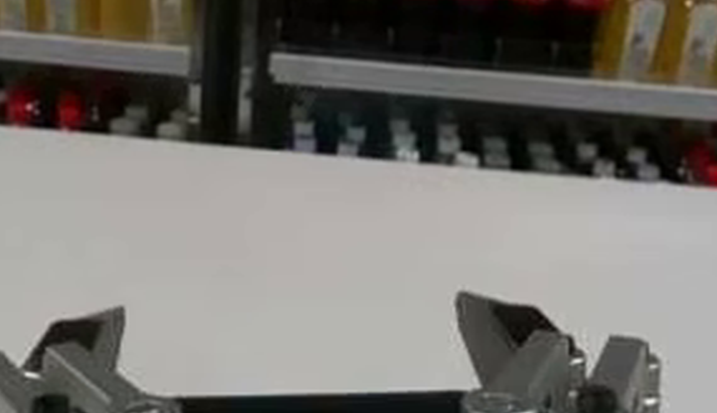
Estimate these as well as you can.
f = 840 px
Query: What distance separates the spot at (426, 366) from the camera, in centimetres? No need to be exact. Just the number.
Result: 42
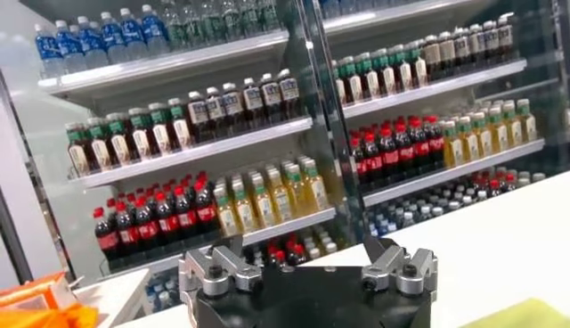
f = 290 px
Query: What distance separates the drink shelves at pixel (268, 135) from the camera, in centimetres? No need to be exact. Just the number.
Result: 109
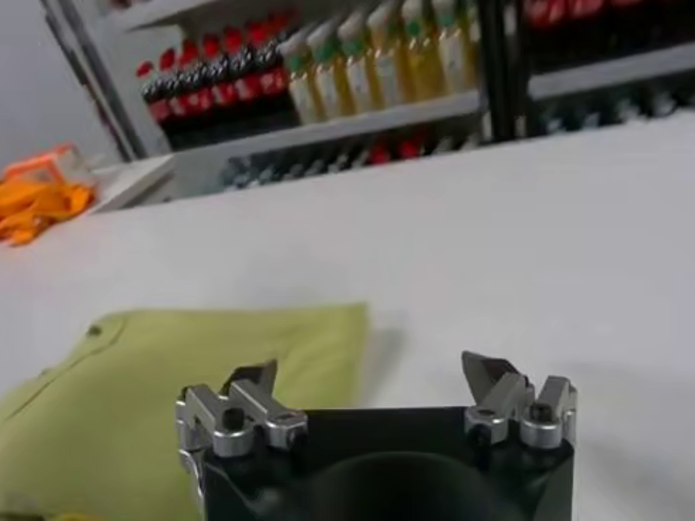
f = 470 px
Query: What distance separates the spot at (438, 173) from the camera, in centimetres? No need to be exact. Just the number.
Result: 54
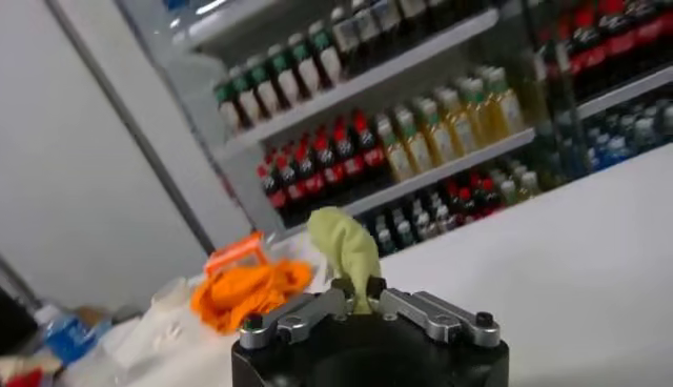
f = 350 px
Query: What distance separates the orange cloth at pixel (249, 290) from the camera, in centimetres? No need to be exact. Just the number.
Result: 71
